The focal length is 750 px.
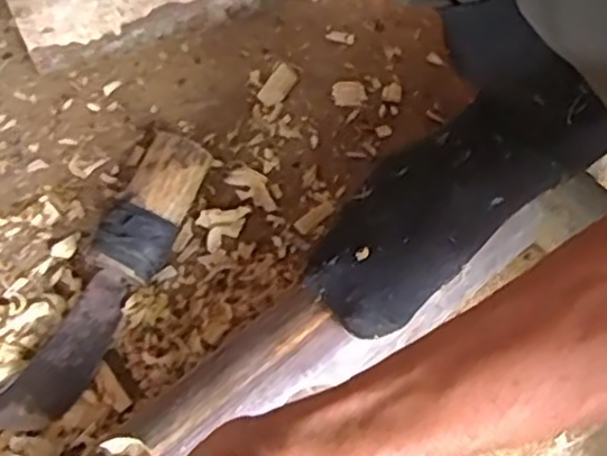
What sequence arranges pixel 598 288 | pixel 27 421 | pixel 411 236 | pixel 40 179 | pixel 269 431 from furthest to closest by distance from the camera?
pixel 40 179, pixel 27 421, pixel 411 236, pixel 269 431, pixel 598 288

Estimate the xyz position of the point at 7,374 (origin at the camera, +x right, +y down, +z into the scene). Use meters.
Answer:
(-0.196, 0.098, 0.519)

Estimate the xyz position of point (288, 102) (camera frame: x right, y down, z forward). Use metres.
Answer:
(-0.011, -0.103, 0.624)

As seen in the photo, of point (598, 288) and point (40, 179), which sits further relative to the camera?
point (40, 179)

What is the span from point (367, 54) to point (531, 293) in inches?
16.29

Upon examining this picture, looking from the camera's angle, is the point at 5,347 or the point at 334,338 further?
the point at 5,347

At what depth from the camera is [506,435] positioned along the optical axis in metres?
0.257

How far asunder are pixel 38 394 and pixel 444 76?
15.48 inches

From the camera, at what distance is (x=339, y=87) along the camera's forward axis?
2.059ft

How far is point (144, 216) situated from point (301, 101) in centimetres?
17.0

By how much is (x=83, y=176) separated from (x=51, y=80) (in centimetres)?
9.7

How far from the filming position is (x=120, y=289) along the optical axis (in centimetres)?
53.3

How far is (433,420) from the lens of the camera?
26.4cm

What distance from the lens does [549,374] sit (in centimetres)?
25.2

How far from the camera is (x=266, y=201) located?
22.74 inches

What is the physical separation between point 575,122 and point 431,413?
8.88 inches

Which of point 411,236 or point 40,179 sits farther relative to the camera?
point 40,179

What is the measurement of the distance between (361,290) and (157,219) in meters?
0.175

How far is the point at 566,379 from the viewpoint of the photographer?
0.826 feet

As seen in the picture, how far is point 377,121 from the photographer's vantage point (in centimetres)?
61.1

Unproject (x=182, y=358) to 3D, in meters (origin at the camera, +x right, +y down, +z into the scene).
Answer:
(-0.081, 0.089, 0.518)

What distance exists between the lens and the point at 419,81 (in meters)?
0.624

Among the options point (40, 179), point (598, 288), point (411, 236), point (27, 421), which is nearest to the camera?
point (598, 288)
